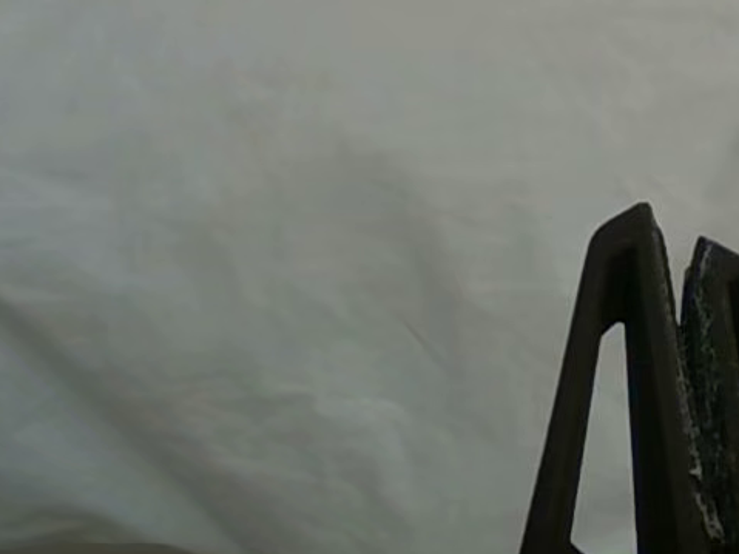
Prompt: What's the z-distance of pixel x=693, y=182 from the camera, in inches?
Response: 10.9 inches

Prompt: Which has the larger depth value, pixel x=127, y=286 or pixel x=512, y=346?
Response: Pixel x=127, y=286

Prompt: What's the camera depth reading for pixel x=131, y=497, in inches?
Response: 15.6 inches

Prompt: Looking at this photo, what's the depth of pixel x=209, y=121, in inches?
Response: 12.1 inches

